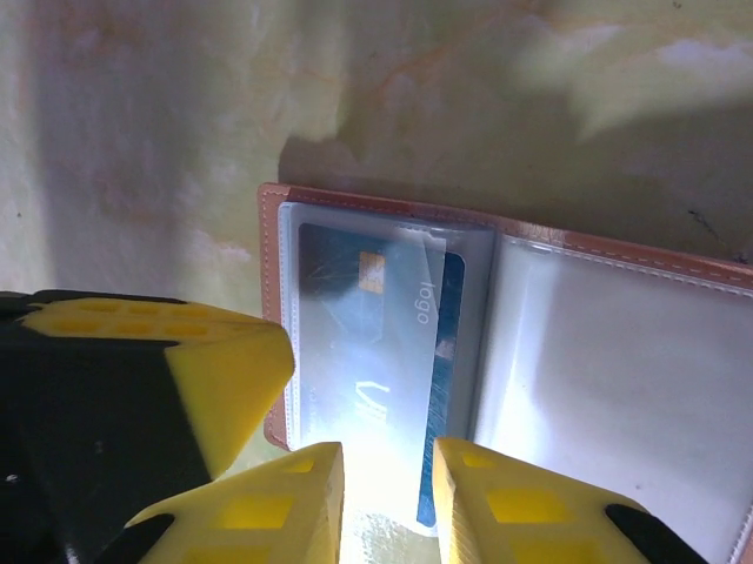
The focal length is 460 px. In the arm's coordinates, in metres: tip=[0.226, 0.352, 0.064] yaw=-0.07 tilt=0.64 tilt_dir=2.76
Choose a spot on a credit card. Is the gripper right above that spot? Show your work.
Credit card: at (377, 341)
Where the gripper would land: (461, 395)
Error right in the image ≈ -0.026 m
Error up in the image ≈ 0.010 m
Image right, in the arm's axes = (cos(yaw), sin(yaw)) = (cos(-0.07), sin(-0.07)) = (0.998, -0.070)
Image up, in the arm's axes = (-sin(yaw), cos(yaw)) = (0.070, 0.998)
Move = error right × image right + error up × image up = -0.026 × (0.998, -0.070) + 0.010 × (0.070, 0.998) = (-0.025, 0.012) m
Target = tip + move = (0.226, 0.352) + (-0.025, 0.012) = (0.201, 0.364) m
Distance to move = √((-0.025)² + 0.012²) = 0.028 m
Lined up (within 0.02 m)? 0.028 ≥ 0.02, so no
